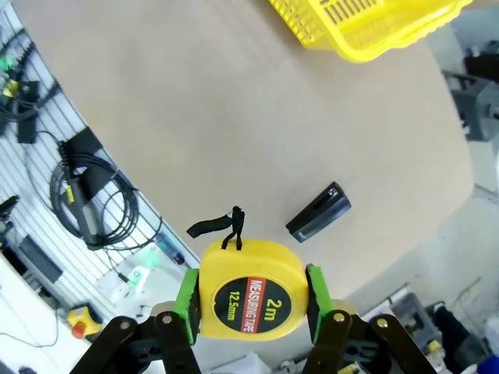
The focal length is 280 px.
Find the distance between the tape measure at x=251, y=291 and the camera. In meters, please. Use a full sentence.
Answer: From the viewpoint of this photo, the tape measure at x=251, y=291 is 0.120 m away.
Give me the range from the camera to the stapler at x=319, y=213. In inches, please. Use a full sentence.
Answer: Seen from the camera, the stapler at x=319, y=213 lies at a depth of 17.7 in.
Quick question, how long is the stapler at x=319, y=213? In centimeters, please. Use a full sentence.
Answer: The estimated length of the stapler at x=319, y=213 is 11.2 cm.
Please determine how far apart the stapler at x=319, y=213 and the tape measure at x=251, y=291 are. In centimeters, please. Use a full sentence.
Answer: In the real scene, the stapler at x=319, y=213 and the tape measure at x=251, y=291 are separated by 34.9 cm, point to point.
